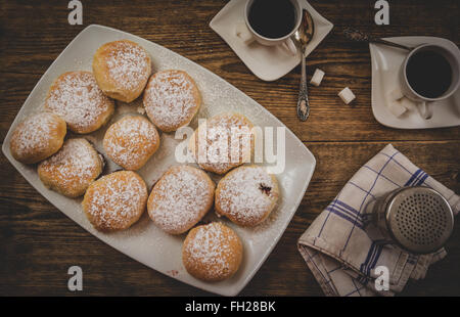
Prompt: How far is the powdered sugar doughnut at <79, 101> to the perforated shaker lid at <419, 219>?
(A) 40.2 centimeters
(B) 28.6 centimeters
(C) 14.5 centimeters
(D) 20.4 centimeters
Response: A

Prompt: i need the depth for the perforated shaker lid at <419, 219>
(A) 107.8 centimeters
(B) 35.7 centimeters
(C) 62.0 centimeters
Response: B

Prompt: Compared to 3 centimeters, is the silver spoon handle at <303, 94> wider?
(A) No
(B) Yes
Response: A

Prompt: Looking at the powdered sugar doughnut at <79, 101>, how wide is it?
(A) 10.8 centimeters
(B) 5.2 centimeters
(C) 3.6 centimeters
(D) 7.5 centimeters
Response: D

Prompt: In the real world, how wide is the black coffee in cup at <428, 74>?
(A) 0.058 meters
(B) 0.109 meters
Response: A

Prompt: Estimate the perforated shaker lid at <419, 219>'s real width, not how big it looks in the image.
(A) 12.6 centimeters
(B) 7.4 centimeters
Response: B

